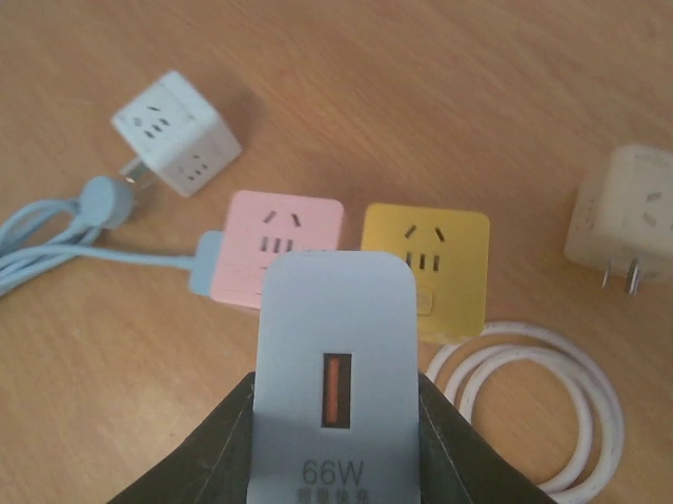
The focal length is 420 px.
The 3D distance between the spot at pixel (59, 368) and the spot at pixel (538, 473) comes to 12.7 inches.
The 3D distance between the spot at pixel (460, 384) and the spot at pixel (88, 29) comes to 17.3 inches.
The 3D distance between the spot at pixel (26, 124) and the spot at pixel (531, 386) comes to 17.6 inches.
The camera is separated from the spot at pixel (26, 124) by 14.1 inches.
